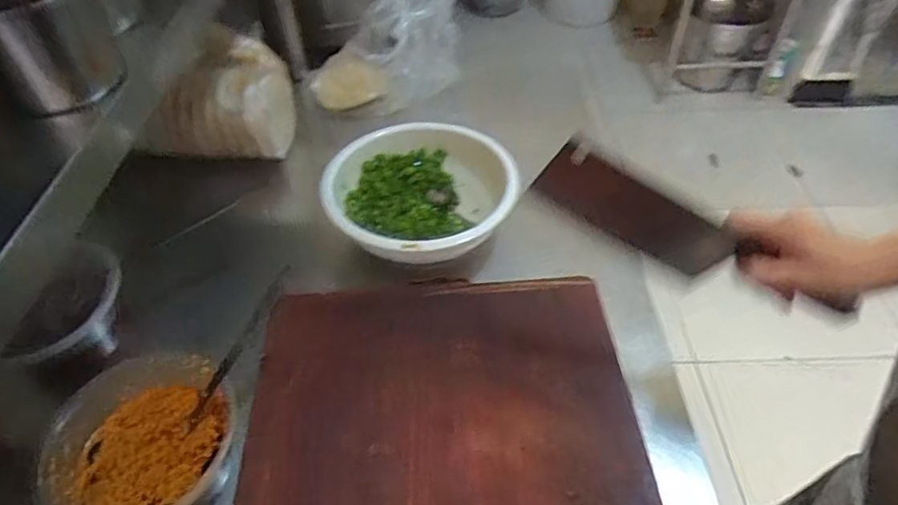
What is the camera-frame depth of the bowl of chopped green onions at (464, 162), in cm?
72.9
